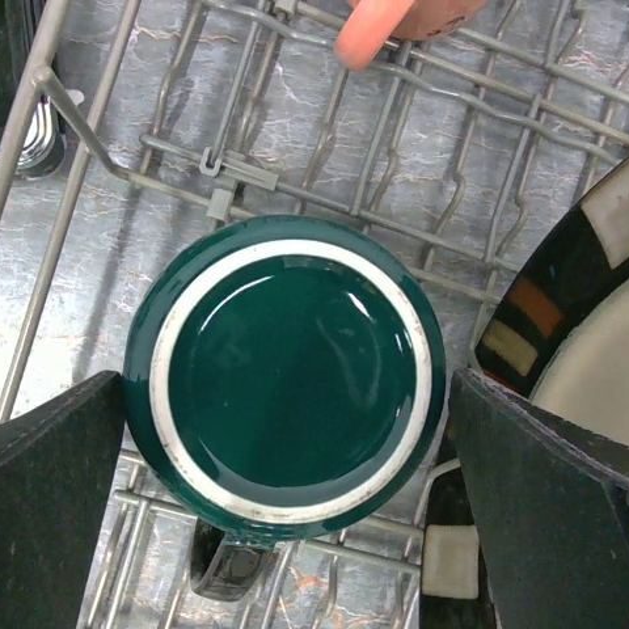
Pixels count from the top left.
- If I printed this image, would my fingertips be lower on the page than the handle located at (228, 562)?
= no
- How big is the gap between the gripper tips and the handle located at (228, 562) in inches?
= 3.2
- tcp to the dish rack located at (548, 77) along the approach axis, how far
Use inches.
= 5.9
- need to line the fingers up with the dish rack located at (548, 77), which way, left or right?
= right
